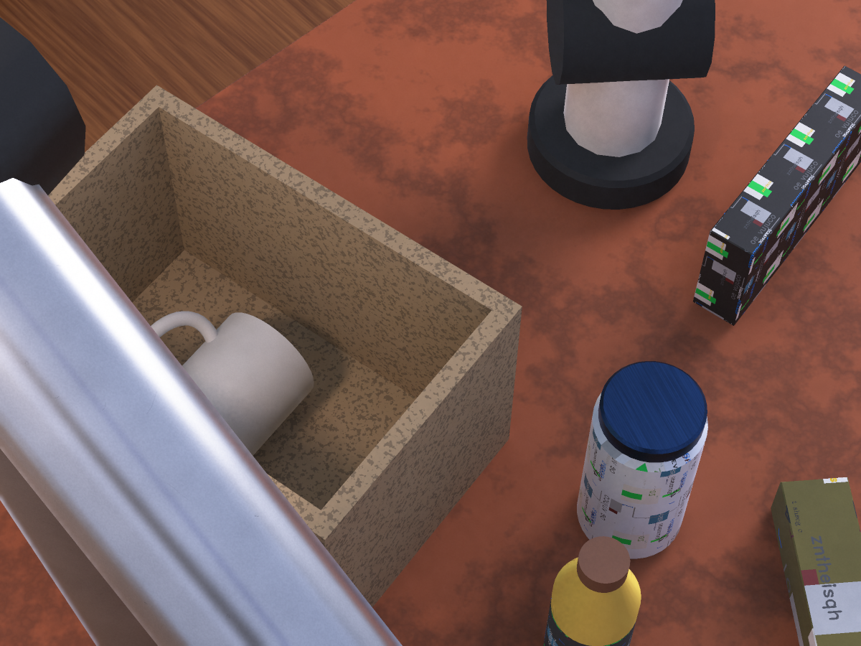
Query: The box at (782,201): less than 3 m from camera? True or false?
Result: True
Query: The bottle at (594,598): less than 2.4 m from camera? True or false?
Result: True
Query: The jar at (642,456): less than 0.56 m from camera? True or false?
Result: False
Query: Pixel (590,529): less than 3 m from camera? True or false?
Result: True
